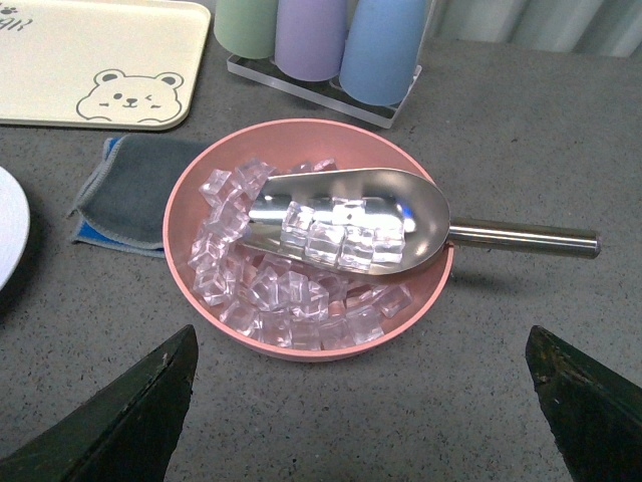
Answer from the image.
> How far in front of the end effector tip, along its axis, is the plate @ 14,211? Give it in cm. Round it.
Approximately 22 centimeters.
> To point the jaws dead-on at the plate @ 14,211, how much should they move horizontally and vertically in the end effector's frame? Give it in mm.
Shift 264 millimeters left and 70 millimeters down.
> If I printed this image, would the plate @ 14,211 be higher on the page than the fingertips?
Yes.
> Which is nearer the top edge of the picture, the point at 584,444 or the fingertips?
The fingertips are closer to the top edge than the point at 584,444.
